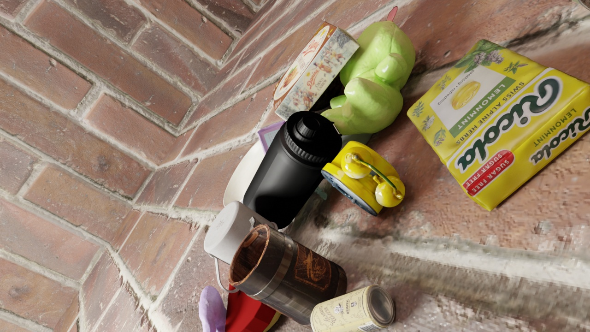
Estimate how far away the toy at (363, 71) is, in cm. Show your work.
Edge pixels: (396, 6), (340, 133)
True size across the line of sight ≈ 19.8 cm
Size in pixels = √((396 − 340)² + (133 − 6)²) = 139 px
Focal length ≈ 420 px
Depth = focal length × true size / size in pixels = 420 × 19.8 / 139 = 59.8 cm
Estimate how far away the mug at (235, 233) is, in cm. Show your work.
Edge pixels: (260, 215), (217, 283)
True size across the line of sight ≈ 11.0 cm
Size in pixels = √((260 − 217)² + (283 − 215)²) = 80 px
Depth = focal length × true size / size in pixels = 420 × 11.0 / 80 = 57.8 cm
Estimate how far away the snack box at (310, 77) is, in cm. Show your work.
Edge pixels: (344, 30), (278, 116)
True size across the line of sight ≈ 16.4 cm
Size in pixels = √((344 − 278)² + (116 − 30)²) = 108 px
Depth = focal length × true size / size in pixels = 420 × 16.4 / 108 = 63.8 cm
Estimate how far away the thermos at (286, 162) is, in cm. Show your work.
Edge pixels: (323, 116), (263, 217)
True size across the line of sight ≈ 16.4 cm
Size in pixels = √((323 − 263)² + (217 − 116)²) = 117 px
Depth = focal length × true size / size in pixels = 420 × 16.4 / 117 = 58.9 cm
